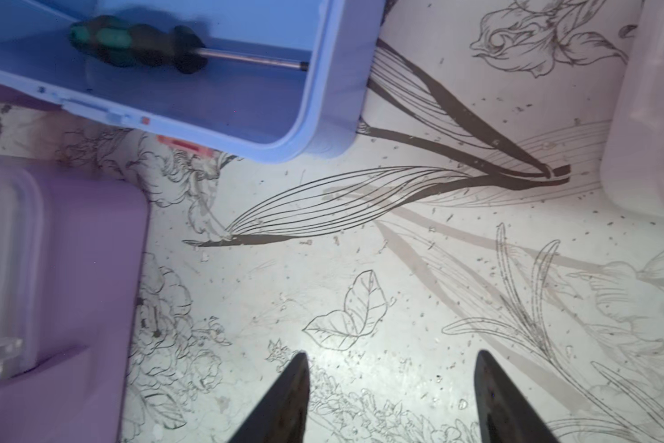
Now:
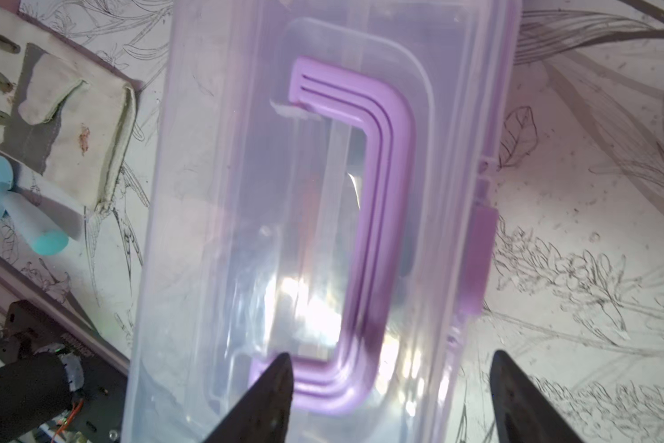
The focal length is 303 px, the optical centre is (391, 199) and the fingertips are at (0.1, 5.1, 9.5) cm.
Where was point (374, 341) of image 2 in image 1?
out of view
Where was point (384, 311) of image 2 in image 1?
out of view
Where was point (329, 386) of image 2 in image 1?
out of view
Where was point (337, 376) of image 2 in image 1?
out of view
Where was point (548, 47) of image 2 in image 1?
[376, 206]
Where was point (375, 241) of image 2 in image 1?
out of view
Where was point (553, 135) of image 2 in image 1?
[400, 297]
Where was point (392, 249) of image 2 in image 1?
out of view
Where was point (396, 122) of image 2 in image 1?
out of view
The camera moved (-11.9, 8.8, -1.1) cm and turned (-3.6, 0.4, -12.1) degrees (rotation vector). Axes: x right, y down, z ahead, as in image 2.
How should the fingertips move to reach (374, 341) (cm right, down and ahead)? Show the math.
Match in image 1: out of view, so can't triangulate
Estimated depth ~ 11.5 cm
Right of the camera ~ -0.6 cm
Down from the camera ~ 5.1 cm
From the fingertips = (right, down, depth) - fingertips = (-0.6, 5.1, 11.5) - (0.1, 5.1, 9.5) = (-0.7, 0.0, 2.0) cm
Would the fingertips close on that exact spot? no
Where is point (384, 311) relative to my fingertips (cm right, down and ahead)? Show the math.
Match in image 1: out of view, so can't triangulate
Estimated depth ~ 11.5 cm
Right of the camera ~ -0.3 cm
Down from the camera ~ 4.0 cm
From the fingertips = (right, down, depth) - fingertips = (-0.3, 4.0, 11.5) - (0.1, 5.1, 9.5) = (-0.4, -1.1, 2.0) cm
Would the fingertips close on that exact spot? no
